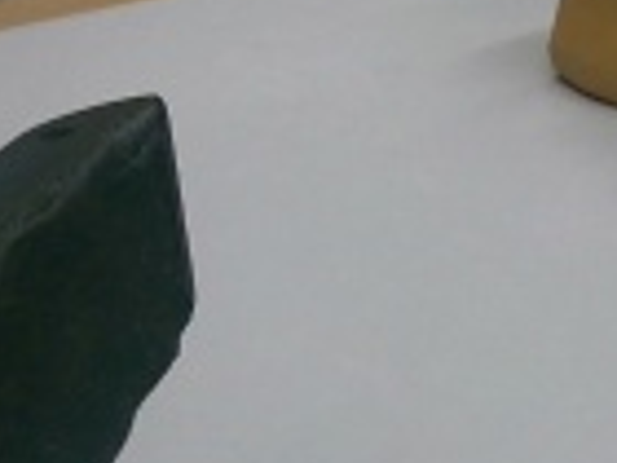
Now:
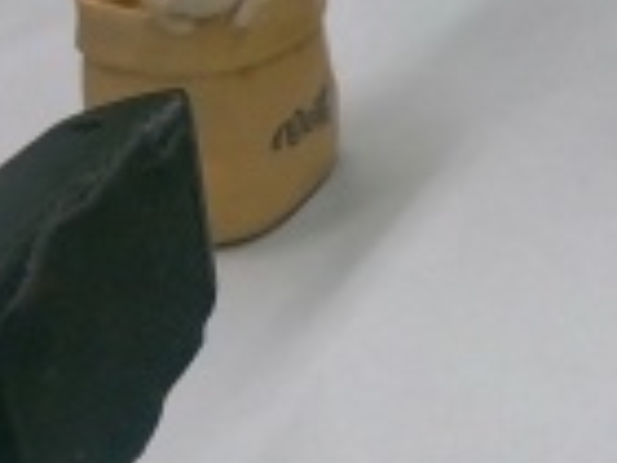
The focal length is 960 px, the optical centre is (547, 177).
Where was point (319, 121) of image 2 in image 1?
out of view
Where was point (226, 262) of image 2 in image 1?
out of view
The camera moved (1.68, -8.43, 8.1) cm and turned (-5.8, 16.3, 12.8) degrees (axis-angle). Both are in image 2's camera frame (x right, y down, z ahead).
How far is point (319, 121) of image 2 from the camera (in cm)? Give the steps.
Match in image 1: out of view, so can't triangulate
Depth by eye ~ 31.8 cm
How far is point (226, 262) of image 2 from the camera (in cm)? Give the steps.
Match in image 1: out of view, so can't triangulate
Depth by eye ~ 30.1 cm
